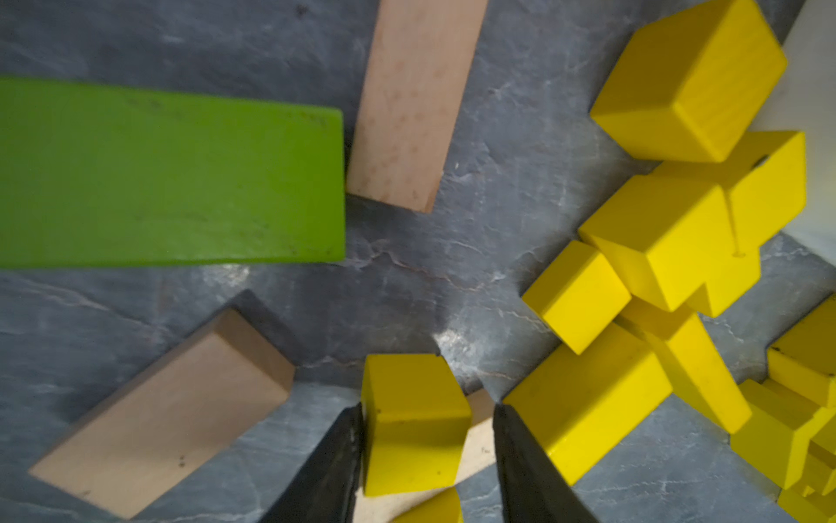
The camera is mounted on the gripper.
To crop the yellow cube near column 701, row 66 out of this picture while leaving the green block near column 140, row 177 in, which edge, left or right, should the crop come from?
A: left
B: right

B: right

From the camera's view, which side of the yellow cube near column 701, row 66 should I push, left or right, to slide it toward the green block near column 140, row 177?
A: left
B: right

B: right

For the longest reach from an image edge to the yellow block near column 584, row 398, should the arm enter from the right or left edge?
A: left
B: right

A: left

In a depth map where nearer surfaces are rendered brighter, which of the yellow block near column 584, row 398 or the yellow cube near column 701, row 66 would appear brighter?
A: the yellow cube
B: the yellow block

A: the yellow cube

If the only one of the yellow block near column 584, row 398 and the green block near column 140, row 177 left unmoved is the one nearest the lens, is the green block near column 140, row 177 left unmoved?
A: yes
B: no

A: yes

